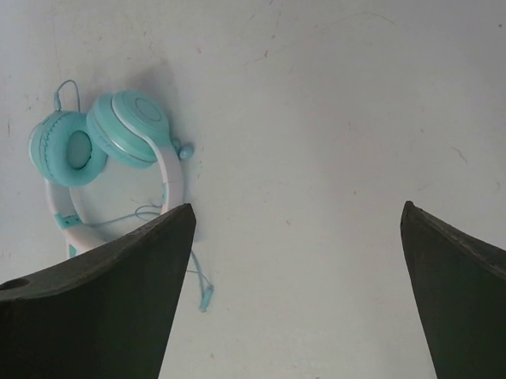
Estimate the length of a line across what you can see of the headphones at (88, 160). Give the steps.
Actual size ≈ 15.3 cm
Endpoints: (45, 178), (169, 127)
Apparent size = √((169 - 45)² + (178 - 127)²) = 134 px
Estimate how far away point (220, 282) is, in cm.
40.0
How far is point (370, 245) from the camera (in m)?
0.353
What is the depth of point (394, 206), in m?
0.349
